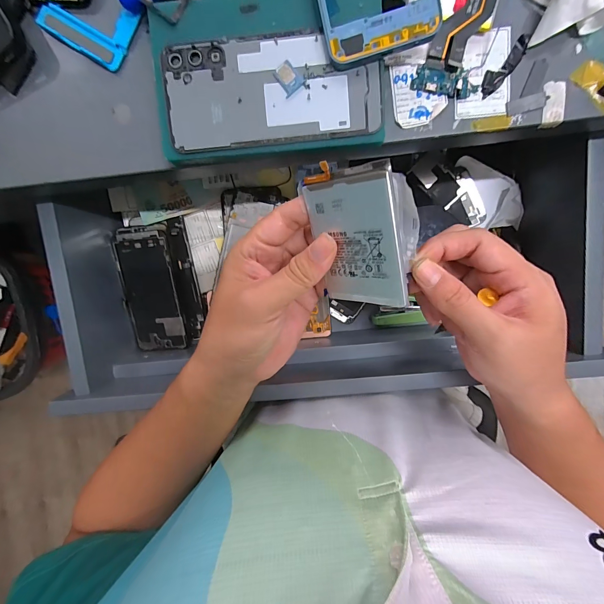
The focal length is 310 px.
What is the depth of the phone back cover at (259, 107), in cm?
22.6
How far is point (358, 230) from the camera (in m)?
0.194
